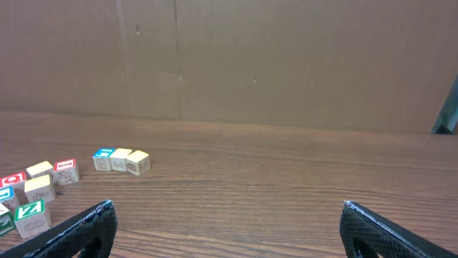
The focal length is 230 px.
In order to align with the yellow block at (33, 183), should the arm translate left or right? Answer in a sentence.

It's left for the yellow block at (33, 183).

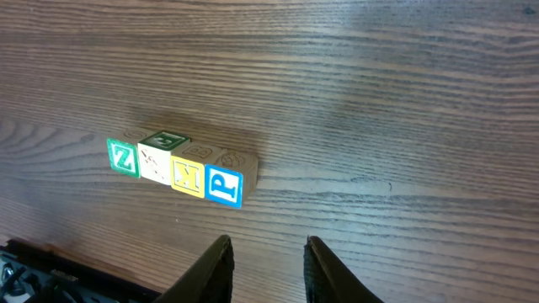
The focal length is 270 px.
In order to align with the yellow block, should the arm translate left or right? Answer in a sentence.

It's left for the yellow block.

